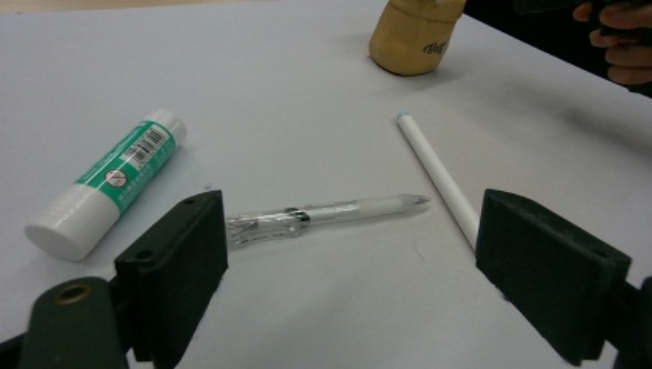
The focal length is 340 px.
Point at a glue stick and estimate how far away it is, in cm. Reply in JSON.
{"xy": [66, 231], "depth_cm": 14.1}
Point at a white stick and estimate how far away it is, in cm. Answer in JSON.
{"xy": [460, 208], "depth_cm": 21.1}
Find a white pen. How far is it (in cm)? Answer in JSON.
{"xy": [252, 226], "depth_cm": 17.7}
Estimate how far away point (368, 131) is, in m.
0.273
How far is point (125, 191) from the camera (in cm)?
16.6
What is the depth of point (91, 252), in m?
0.157
